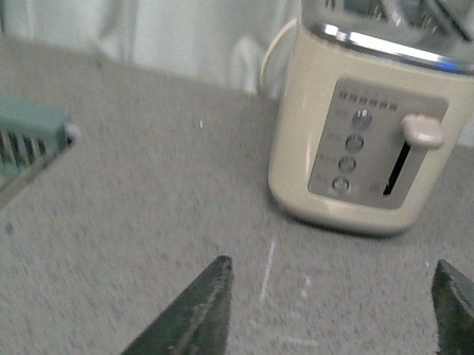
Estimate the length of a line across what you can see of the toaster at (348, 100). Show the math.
True size ≈ 14.2 cm
Endpoints: (285, 86), (463, 126)
Apparent size = √((463 − 285)² + (126 − 86)²) = 182 px
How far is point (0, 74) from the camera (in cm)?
52.7
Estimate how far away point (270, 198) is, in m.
0.43
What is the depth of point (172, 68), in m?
0.61
